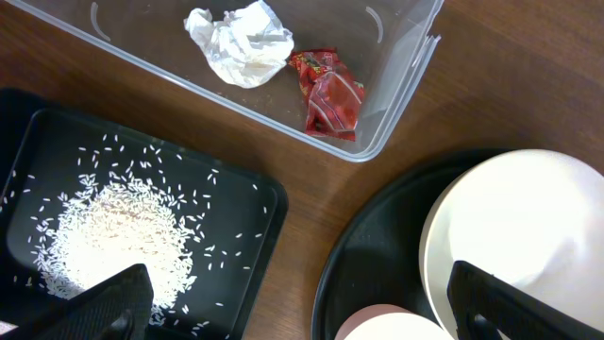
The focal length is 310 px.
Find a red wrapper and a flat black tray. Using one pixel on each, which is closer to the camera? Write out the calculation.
Red wrapper: at (329, 90), depth ≈ 25.8 cm
Flat black tray: at (52, 142), depth ≈ 29.0 cm
Comparison: 25.8 < 29.0
Closer: red wrapper
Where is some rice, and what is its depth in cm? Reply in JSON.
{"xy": [112, 231], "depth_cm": 29.4}
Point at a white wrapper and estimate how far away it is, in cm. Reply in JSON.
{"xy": [239, 42], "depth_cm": 27.7}
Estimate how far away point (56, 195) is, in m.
0.290
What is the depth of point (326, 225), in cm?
31.4
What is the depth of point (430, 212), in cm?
28.1
